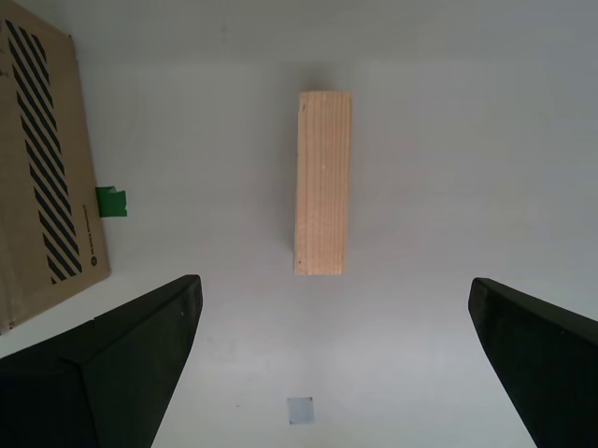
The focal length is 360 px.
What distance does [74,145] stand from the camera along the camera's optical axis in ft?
0.899

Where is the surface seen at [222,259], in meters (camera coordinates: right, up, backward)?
(-0.072, -0.028, -0.315)

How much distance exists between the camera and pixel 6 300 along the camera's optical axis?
0.199 m

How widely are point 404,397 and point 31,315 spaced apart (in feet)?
0.992

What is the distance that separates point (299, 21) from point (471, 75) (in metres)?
0.147

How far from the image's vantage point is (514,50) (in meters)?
0.292

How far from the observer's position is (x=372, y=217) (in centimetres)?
31.1

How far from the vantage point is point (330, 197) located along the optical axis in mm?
245

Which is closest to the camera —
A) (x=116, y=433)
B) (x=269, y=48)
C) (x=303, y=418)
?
(x=116, y=433)

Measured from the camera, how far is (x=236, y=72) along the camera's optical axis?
0.960 ft

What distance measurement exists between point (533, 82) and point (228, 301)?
1.042 ft

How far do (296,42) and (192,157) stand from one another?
0.414ft

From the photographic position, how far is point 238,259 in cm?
31.5

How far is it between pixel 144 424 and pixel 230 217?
0.241 m

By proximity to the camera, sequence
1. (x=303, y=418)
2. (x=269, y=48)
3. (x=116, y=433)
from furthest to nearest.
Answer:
(x=303, y=418) → (x=269, y=48) → (x=116, y=433)

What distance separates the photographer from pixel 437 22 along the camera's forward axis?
28.9cm

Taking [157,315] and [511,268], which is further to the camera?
[511,268]

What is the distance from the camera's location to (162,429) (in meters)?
0.336

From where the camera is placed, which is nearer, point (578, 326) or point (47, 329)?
point (578, 326)

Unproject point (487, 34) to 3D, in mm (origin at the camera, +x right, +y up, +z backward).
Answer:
(148, 157, -290)

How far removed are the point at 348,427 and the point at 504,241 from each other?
8.74 inches

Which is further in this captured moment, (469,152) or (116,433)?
(469,152)

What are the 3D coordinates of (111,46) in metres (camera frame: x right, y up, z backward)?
(-0.156, 0.146, -0.288)
